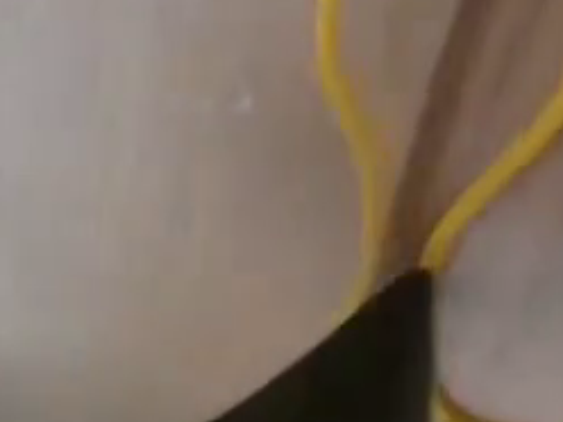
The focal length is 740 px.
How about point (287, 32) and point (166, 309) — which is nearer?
point (287, 32)

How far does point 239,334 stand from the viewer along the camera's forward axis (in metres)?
0.12

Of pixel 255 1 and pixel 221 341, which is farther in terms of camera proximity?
pixel 221 341

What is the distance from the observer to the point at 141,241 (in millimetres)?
116

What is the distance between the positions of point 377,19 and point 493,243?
3.4 centimetres

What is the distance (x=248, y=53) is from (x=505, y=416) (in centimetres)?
6.7

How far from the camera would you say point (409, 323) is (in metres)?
0.09

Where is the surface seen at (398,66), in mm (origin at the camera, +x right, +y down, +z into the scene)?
(15, -18, 92)

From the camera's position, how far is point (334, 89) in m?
0.09

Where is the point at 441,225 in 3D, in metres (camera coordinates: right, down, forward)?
(0.022, 0.002, 0.099)

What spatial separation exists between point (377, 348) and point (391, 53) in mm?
37

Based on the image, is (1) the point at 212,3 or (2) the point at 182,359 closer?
(1) the point at 212,3

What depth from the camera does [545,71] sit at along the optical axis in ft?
0.28

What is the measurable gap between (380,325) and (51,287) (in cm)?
6.1

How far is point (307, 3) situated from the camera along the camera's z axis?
0.301 ft

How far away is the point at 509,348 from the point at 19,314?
7.8 centimetres

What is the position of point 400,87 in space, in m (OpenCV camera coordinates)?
(0.015, -0.016, 0.093)

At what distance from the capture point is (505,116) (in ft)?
0.29

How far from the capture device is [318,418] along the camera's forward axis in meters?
0.07

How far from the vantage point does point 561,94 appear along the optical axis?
86 mm
